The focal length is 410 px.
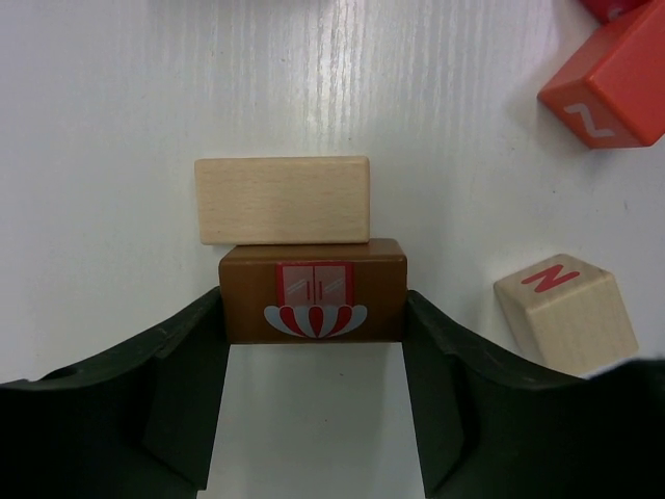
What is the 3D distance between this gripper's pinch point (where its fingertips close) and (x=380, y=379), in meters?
0.047

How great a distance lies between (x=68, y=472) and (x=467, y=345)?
78 mm

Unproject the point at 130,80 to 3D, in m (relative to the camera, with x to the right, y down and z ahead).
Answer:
(-0.074, -0.061, 0.146)

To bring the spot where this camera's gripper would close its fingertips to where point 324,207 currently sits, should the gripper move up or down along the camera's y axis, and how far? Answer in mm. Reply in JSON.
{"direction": "up", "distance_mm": 33}

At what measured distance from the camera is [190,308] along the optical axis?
123 millimetres

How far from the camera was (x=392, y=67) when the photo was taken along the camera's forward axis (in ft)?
0.467

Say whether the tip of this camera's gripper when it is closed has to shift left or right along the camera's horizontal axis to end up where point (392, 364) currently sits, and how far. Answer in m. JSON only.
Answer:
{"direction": "right", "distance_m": 0.030}

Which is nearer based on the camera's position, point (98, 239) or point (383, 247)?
point (383, 247)

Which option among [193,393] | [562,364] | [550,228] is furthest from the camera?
[550,228]

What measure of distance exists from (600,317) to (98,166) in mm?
183

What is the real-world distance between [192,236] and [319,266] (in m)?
0.059

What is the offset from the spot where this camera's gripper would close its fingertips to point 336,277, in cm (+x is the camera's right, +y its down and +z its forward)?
(0.7, -1.0, -2.1)

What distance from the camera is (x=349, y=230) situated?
0.463ft

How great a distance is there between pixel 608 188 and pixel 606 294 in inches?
1.79

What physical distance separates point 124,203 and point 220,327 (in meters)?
0.067

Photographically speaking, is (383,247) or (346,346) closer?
(383,247)

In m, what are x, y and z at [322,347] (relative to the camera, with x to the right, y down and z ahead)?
(-0.006, 0.040, 0.165)

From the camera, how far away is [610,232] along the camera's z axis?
0.500 ft

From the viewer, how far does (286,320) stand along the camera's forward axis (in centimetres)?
13.1

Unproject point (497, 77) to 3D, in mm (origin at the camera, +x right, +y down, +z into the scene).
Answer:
(57, -61, 142)

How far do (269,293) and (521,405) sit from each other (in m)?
0.088

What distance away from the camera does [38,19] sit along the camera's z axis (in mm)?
142

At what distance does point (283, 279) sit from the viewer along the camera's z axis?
0.128 m

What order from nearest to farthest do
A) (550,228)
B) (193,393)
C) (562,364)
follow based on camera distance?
(193,393)
(562,364)
(550,228)

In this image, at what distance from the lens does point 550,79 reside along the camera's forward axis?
141 millimetres

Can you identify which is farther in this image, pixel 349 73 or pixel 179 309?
pixel 179 309

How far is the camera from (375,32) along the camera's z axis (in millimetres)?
140
